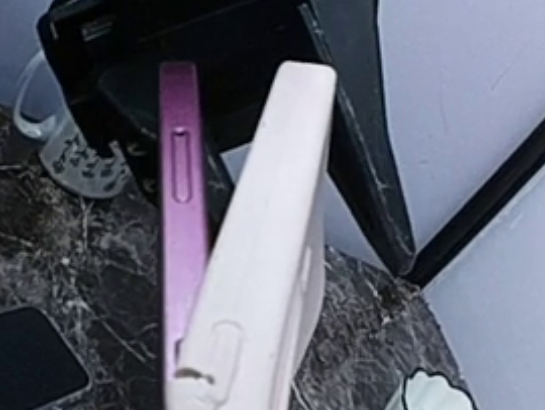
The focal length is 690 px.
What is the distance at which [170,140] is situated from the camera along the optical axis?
115 millimetres

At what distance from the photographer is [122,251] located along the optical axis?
1.841 ft

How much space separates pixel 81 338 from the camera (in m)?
0.459

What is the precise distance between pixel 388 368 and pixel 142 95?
0.578 metres

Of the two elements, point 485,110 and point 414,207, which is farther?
point 414,207

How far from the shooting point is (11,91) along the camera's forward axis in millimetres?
647

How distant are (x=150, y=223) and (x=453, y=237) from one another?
18.29 inches

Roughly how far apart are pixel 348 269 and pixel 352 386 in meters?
0.205

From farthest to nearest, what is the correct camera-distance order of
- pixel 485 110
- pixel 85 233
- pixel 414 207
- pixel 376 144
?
pixel 414 207, pixel 485 110, pixel 85 233, pixel 376 144

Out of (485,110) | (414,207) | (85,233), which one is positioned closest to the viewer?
(85,233)

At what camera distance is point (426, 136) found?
2.717 feet

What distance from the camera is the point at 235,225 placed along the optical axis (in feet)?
0.309

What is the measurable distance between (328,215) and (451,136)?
0.598 ft

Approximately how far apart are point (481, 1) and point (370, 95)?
62.5cm

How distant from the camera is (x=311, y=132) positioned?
11.4cm

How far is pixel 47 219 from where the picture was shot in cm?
53.2

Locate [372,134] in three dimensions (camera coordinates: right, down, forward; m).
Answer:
(0.025, -0.018, 0.174)

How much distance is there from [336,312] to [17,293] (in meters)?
0.365

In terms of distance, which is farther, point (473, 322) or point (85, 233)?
point (473, 322)

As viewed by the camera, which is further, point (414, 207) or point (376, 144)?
point (414, 207)

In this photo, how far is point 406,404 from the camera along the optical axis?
57.3cm

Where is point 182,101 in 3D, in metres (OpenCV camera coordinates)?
(-0.016, -0.019, 0.124)

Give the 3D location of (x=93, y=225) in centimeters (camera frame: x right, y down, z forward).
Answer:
(-14.9, 1.6, 56.3)
